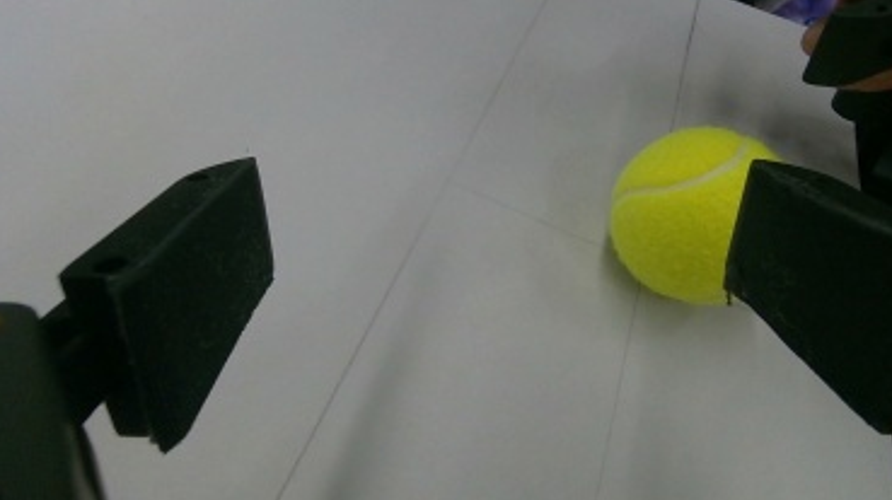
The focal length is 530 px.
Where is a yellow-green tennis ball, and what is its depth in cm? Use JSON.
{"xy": [678, 192], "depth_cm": 18.0}
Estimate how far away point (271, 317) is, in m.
0.18
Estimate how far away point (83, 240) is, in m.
0.19
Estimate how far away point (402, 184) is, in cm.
22.8
